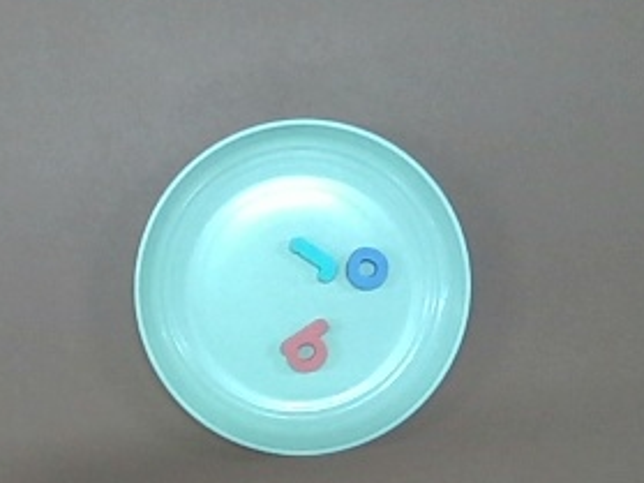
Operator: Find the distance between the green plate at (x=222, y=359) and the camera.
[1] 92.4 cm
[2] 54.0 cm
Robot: 2
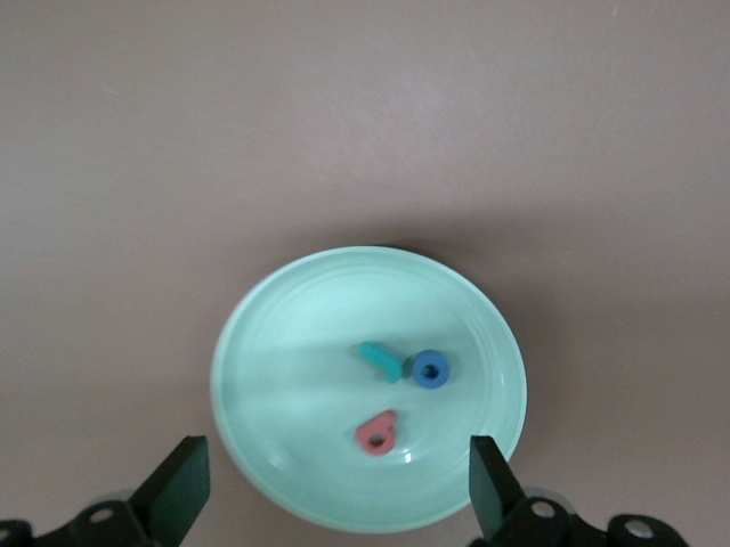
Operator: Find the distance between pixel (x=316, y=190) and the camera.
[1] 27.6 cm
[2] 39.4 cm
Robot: 1
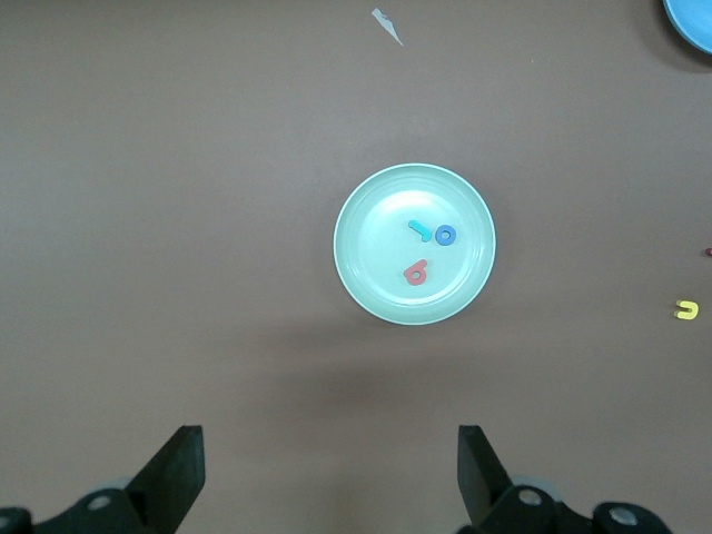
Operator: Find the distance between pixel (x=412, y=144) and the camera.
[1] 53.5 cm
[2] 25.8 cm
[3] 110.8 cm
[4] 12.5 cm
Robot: 1
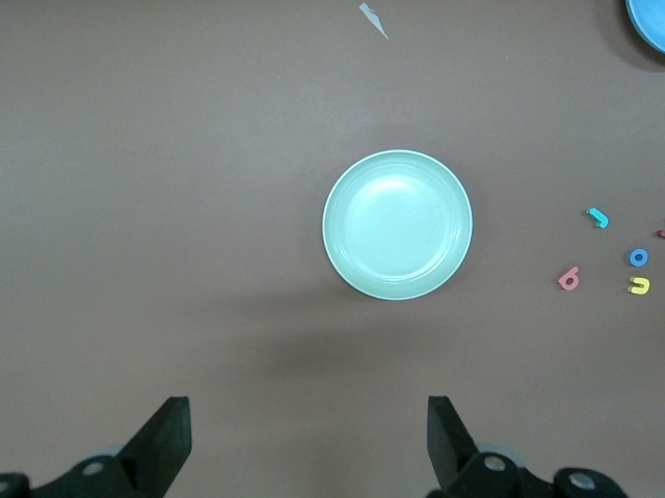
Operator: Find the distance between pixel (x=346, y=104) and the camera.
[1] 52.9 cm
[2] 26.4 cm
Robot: 1
